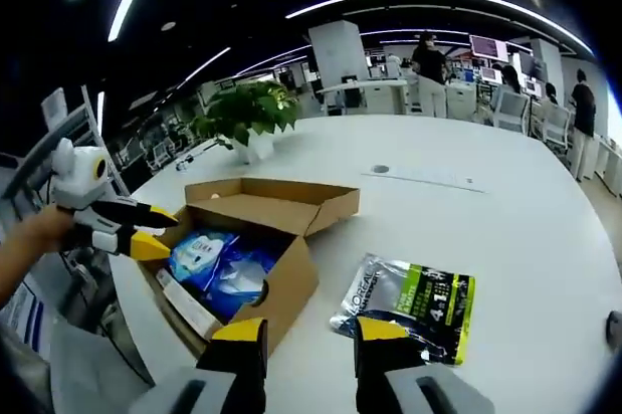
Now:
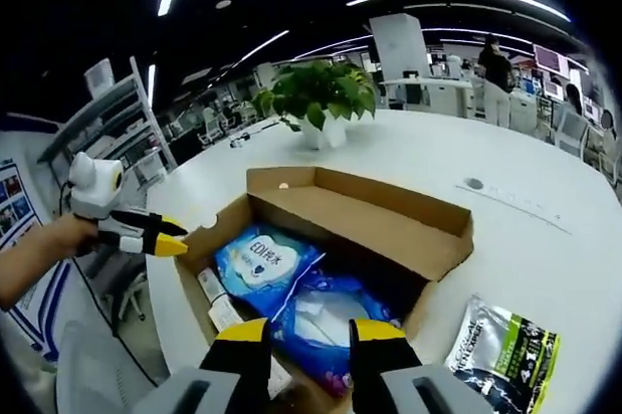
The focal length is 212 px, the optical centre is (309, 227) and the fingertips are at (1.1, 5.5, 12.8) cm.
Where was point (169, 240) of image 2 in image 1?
[144, 240]
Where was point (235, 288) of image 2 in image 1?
[182, 276]
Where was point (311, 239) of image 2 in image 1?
[231, 230]
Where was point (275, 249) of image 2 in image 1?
[209, 243]
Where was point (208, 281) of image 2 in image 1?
[164, 277]
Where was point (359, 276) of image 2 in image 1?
[262, 247]
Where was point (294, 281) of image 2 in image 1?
[218, 258]
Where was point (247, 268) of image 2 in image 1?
[190, 260]
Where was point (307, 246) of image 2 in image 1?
[227, 234]
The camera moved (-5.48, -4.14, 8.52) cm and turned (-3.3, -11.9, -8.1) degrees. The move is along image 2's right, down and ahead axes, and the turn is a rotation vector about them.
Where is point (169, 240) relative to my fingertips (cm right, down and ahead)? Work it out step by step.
In image 1: (144, 240)
Lens distortion: too large to triangulate
Estimated depth ≈ 23.2 cm
Right of the camera ≈ -18.2 cm
Down from the camera ≈ 1.7 cm
From the fingertips = (right, down, depth) − fingertips = (-18.2, 1.7, 23.2) − (1.1, 5.5, 12.8) = (-19.3, -3.8, 10.4) cm
Between the fingers? no
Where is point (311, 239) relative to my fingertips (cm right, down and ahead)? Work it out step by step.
In image 1: (231, 230)
Lens distortion: too large to triangulate
Estimated depth ≈ 24.2 cm
Right of the camera = (x − centre x) × depth / focal length = (311 − 309) × 24.2 / 212 = 0.2 cm
Down from the camera = (y − centre y) × depth / focal length = (239 − 227) × 24.2 / 212 = 1.4 cm
From the fingertips = (right, down, depth) − fingertips = (0.2, 1.4, 24.2) − (1.1, 5.5, 12.8) = (-0.9, -4.1, 11.4) cm
Between the fingers? no
